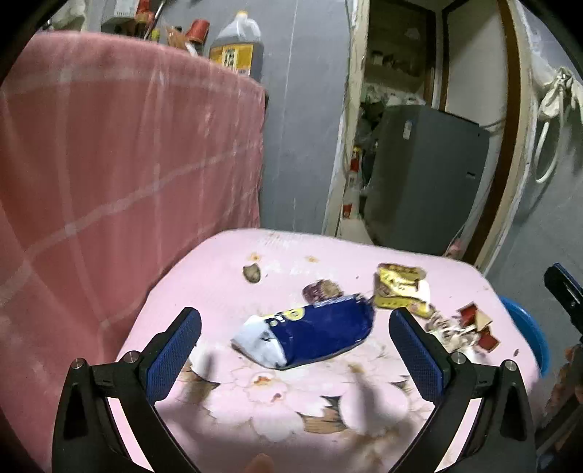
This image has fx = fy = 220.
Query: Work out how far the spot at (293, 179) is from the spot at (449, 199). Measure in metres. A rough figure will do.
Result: 0.87 metres
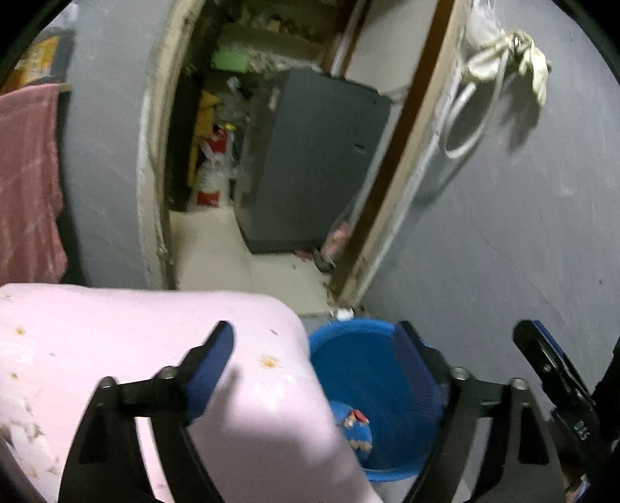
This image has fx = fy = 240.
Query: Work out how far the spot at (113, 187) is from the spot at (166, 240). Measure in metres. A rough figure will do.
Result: 0.24 metres
